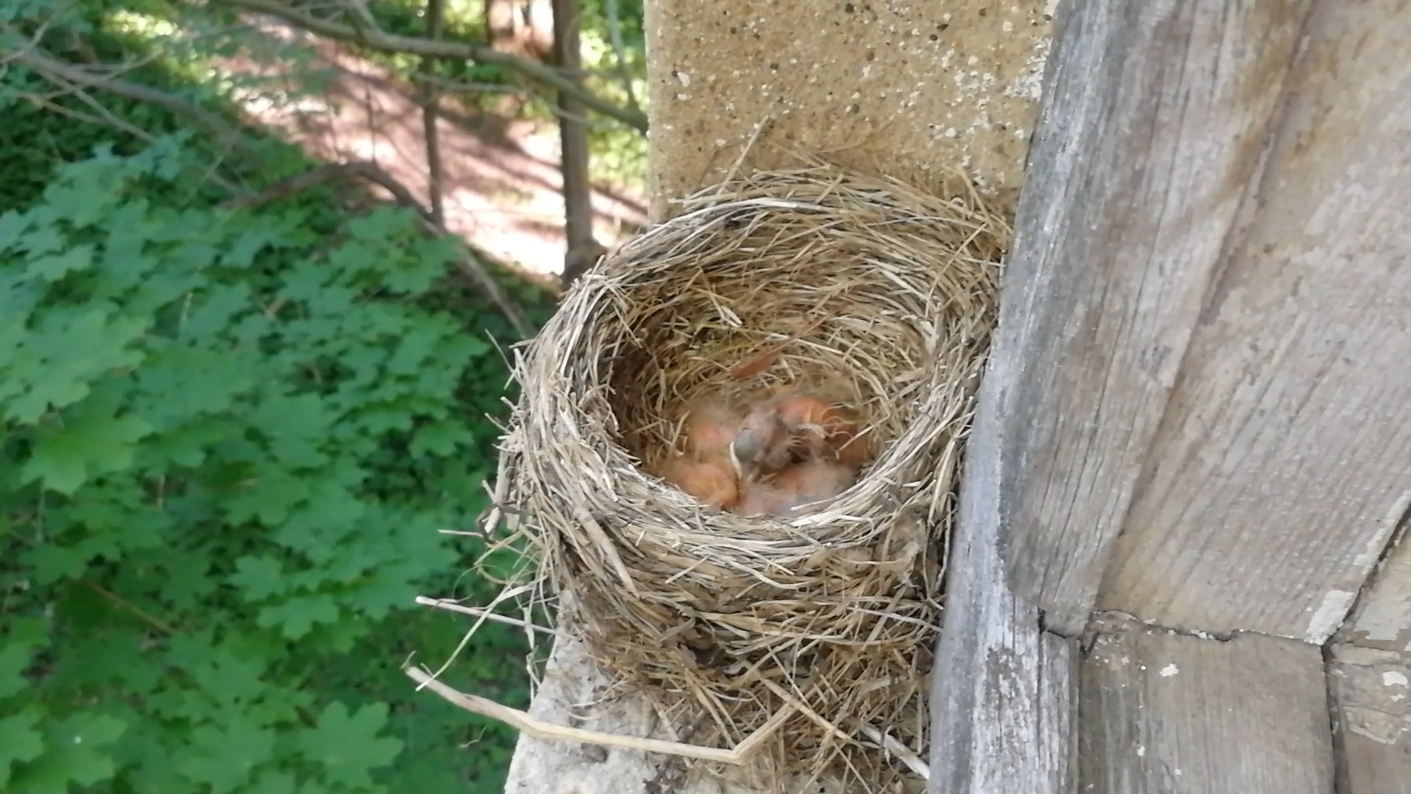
how wide is the woven twig nest at (737, 576), more than 200 millimetres? Answer: nope
What distance is the bird chick in nest at (796, 435) from the camera at? Tell me briefly. Answer: Maybe 455 millimetres.
From this vantage point, how far off is the thin dry stick at (594, 735)? Tell me briefly. Answer: 380 millimetres.
